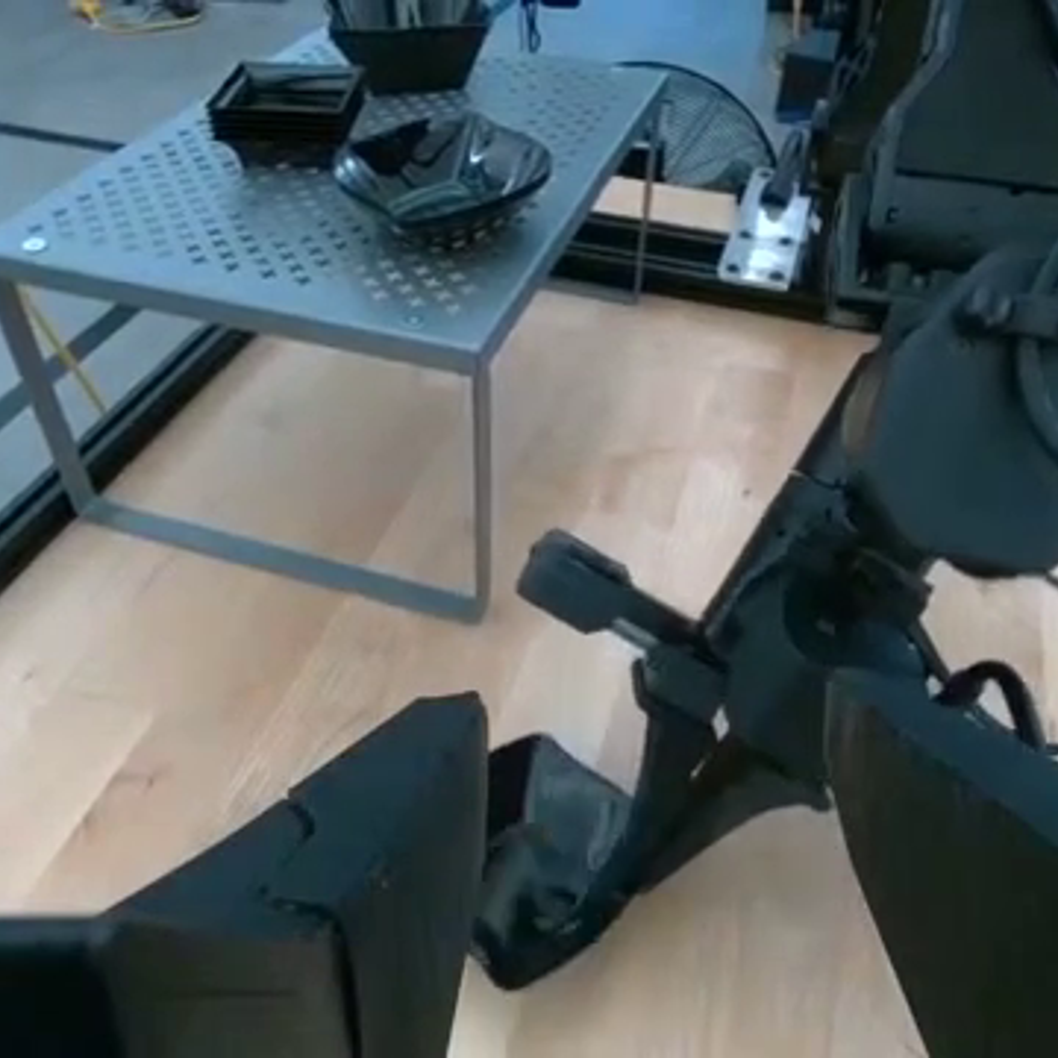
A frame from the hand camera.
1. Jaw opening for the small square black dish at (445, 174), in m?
0.056 meters
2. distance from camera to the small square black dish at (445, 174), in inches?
15.4 inches
